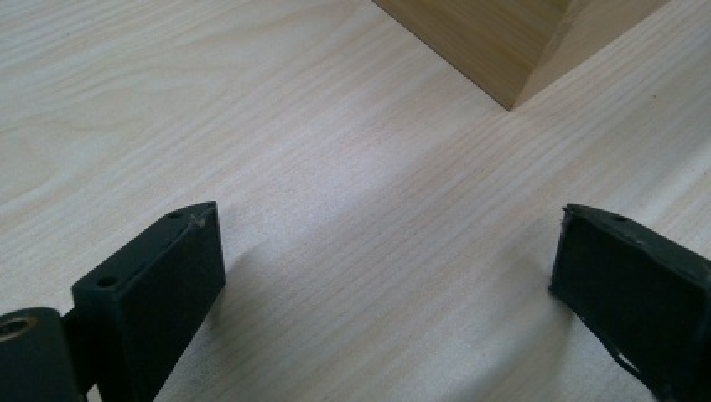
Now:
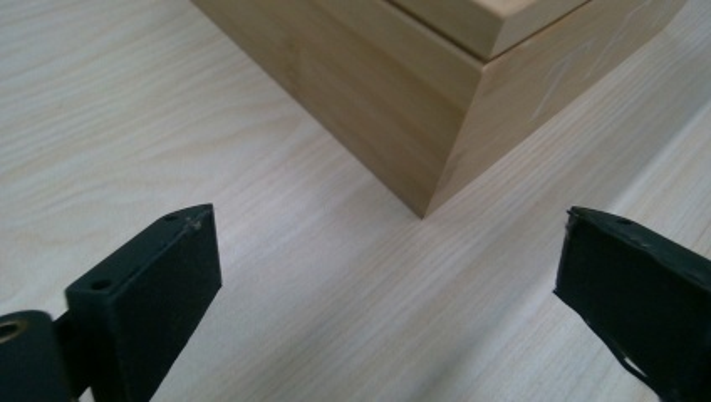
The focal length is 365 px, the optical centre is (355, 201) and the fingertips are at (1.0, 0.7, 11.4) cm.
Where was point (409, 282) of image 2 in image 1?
[498, 178]
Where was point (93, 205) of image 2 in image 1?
[126, 91]
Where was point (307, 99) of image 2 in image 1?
out of view
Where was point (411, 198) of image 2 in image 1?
[497, 89]
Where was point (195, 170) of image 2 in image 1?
[238, 56]
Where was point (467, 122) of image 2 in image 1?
out of view
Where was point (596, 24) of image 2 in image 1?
out of view
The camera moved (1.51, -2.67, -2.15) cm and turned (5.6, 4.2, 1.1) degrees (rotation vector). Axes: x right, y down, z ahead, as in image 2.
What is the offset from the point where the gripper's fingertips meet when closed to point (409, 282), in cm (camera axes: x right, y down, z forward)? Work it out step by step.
Same point in image 1: (498, 178)
Lens distortion: small
Without the rotation = (498, 178) rotated by (-5.6, -4.2, -1.1) degrees = (468, 211)
Shift in y = 211 - 282 = -71 px
Pixels from centre = 211 - 201 = 10 px
Depth = (focal length · move down - pixels from centre · move ahead) / shift = (365 · (-2.67) - 10 · (-2.15)) / (-71) = (-974.55 - (-21.5)) / (-71) = -953.05 / (-71) = 13.4 cm
Right of the camera = (x - centre x) · depth / focal length = (409 - 355) · 13.4 / 365 = 2.0 cm
Down from the camera = (y - centre y) · depth / focal length = (282 - 201) · 13.4 / 365 = 3.0 cm
Offset = (right, down, depth) - fingertips = (2.0, 3.0, 13.4) - (1.0, 0.7, 11.4) = (1.0, 2.3, 2.0) cm
Between the fingers? no
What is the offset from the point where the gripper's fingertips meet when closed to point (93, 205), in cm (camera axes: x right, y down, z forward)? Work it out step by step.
Same point in image 1: (126, 91)
Lens distortion: small
Without the rotation = (126, 91) rotated by (-5.6, -4.2, -1.1) degrees = (91, 129)
Shift in y = 129 - 205 = -76 px
Pixels from centre = 129 - 201 = -72 px
Depth = (focal length · move down - pixels from centre · move ahead) / shift = (365 · (-2.67) - (-72) · (-2.15)) / (-76) = (-974.55 - 154.8) / (-76) = -1129.35 / (-76) = 14.9 cm
Right of the camera = (x - centre x) · depth / focal length = (93 - 355) · 14.9 / 365 = -10.7 cm
Down from the camera = (y - centre y) · depth / focal length = (205 - 201) · 14.9 / 365 = 0.2 cm
Offset = (right, down, depth) - fingertips = (-10.7, 0.2, 14.9) - (1.0, 0.7, 11.4) = (-11.7, -0.5, 3.5) cm
Between the fingers? no
